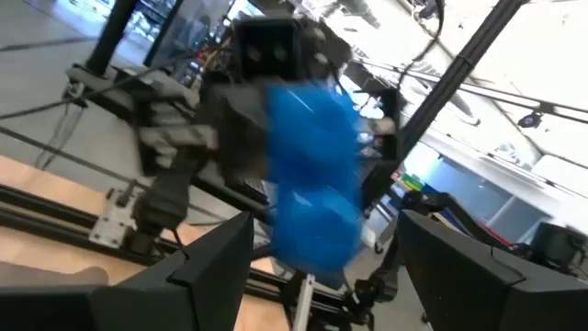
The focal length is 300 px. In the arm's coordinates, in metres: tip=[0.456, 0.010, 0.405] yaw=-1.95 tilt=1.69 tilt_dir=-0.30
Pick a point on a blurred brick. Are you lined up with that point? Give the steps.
Blurred brick: pixel (312, 184)
Where the gripper would land, going straight down: (323, 220)
Error right in the image ≈ -0.012 m
Error up in the image ≈ -0.003 m
Image right, in the arm's axes = (cos(yaw), sin(yaw)) = (cos(-1.95), sin(-1.95)) = (-0.370, -0.929)
Image up, in the arm's axes = (-sin(yaw), cos(yaw)) = (0.929, -0.370)
Move = error right × image right + error up × image up = -0.012 × (-0.370, -0.929) + (-0.003) × (0.929, -0.370) = (0.002, 0.012) m
Goal = tip + move = (0.456, 0.010) + (0.002, 0.012) = (0.458, 0.022) m
Length of the move = √(0.002² + 0.012²) = 0.012 m
Lined up (within 0.02 m)? 0.012 < 0.02, so yes
